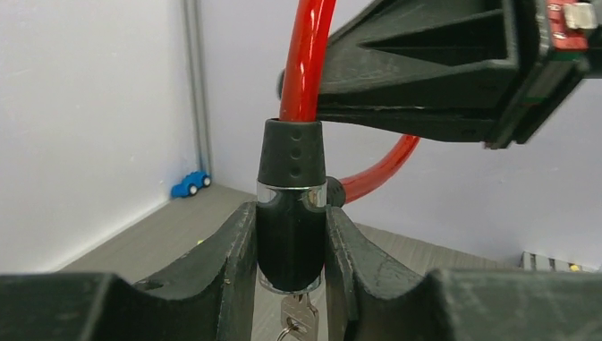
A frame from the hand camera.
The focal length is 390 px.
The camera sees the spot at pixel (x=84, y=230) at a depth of 71 cm.
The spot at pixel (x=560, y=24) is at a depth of 11 cm.
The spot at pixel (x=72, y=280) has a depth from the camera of 3 cm.
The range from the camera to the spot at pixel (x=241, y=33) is 80 cm.
